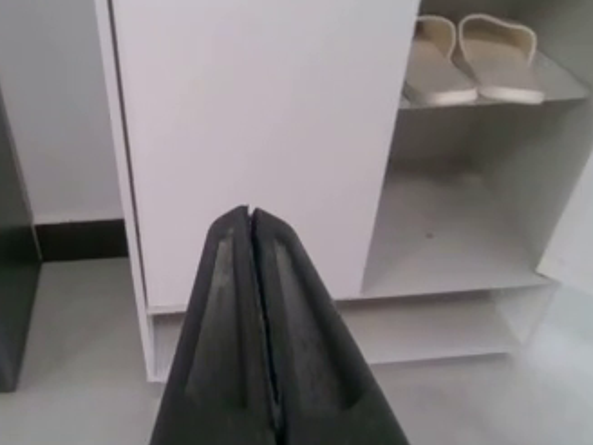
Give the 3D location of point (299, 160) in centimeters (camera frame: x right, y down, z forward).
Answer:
(0.1, -5.6, 54.7)

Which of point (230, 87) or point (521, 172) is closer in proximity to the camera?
point (230, 87)

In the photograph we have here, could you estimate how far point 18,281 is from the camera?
733mm

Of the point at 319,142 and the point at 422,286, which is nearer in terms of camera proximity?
the point at 319,142

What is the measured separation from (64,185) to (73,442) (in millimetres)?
361

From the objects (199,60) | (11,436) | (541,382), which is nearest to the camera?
(199,60)

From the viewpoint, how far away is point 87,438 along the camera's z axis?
0.64 meters

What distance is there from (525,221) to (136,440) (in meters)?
0.53

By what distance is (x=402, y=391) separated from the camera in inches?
29.26

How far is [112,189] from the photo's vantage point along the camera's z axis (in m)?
0.82

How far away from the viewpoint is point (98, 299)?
0.81 meters

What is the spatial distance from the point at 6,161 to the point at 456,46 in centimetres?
55.8

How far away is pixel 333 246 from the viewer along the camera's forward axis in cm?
61.8

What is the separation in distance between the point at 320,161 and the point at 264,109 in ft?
0.25

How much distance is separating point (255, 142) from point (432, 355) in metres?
0.39

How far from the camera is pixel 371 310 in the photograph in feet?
2.63

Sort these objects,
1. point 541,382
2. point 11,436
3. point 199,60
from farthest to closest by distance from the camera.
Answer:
point 541,382 > point 11,436 > point 199,60

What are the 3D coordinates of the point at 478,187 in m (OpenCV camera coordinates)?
(0.242, -0.046, 0.846)

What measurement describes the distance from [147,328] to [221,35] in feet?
1.08

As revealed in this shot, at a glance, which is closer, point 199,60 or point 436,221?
point 199,60

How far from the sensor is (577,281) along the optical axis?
2.296 ft

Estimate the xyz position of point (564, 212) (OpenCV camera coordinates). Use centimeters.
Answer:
(28.1, -0.9, 67.3)

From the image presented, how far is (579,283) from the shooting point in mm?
699
